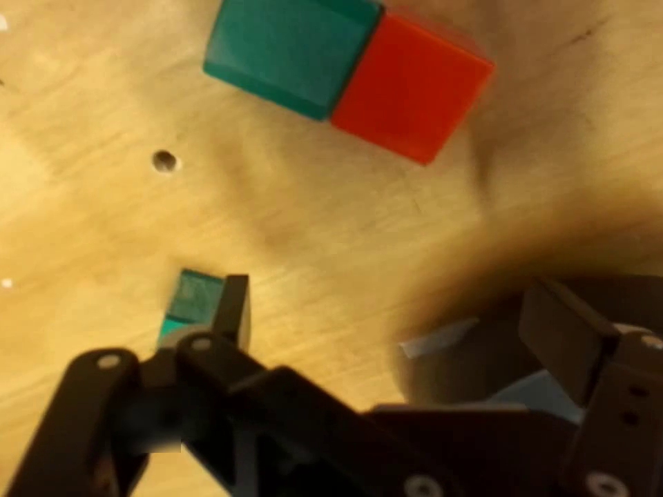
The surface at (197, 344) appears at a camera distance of 0.11 meters.
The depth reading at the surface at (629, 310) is 0.19 meters.
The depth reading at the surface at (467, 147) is 0.20 meters.
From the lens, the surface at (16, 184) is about 0.19 meters away.
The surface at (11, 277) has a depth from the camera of 0.22 meters.
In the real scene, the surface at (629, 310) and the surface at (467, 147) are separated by 0.09 meters, point to point.
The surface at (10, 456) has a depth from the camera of 0.30 meters.
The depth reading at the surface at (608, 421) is 0.09 meters.
